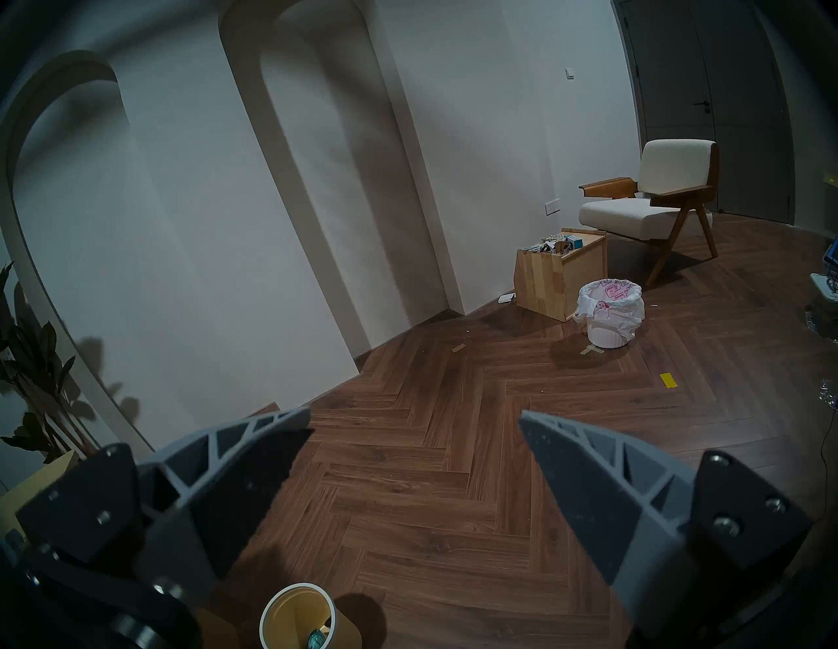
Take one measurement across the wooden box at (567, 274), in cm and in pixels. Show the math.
Physical span ≈ 52.5 cm
Endpoints: (514, 271), (606, 277)
Span in pixels = √((606 − 514)² + (277 − 271)²) = 92 px
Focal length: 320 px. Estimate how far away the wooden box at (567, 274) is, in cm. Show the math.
Depth = focal length × physical span ÷ span in pixels = 320 × 52.5 ÷ 92 = 182.6 cm
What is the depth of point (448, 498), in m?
1.050
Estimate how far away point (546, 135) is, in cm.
229.4
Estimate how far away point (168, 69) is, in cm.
103.8
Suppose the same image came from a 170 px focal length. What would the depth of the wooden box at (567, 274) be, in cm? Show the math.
Depth = focal length × physical span ÷ span in pixels = 170 × 52.5 ÷ 92 = 97.0 cm
